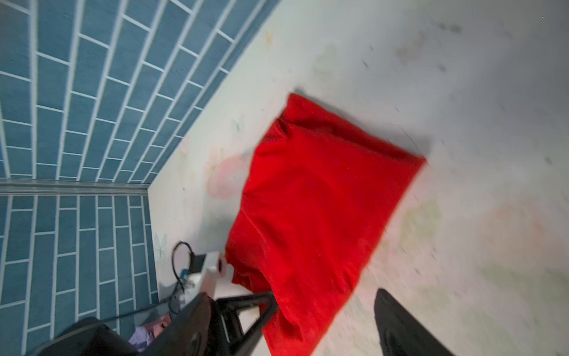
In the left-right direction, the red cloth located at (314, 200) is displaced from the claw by 34 mm to the right.
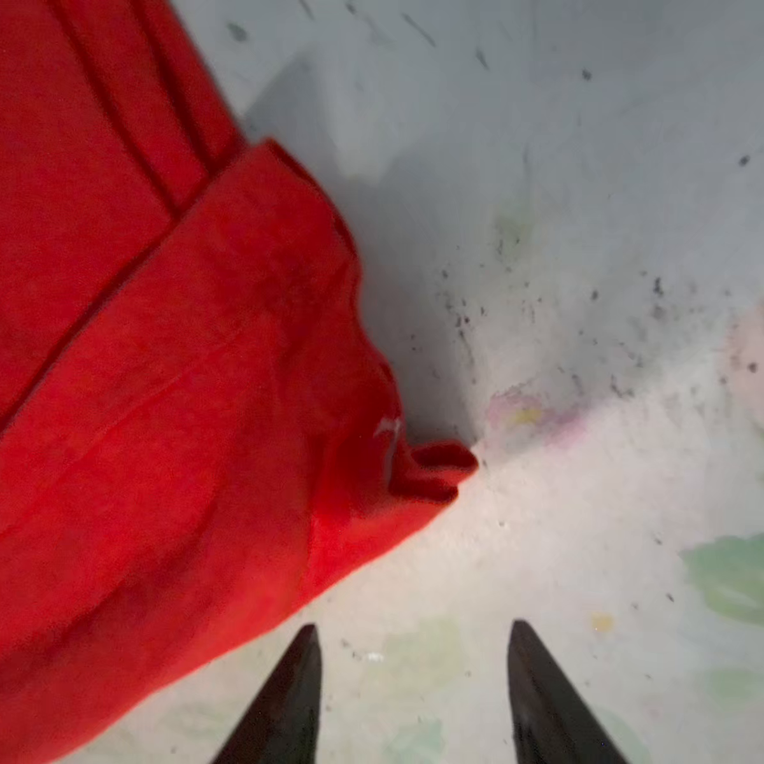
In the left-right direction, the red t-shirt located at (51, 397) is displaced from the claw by 106 mm to the left.
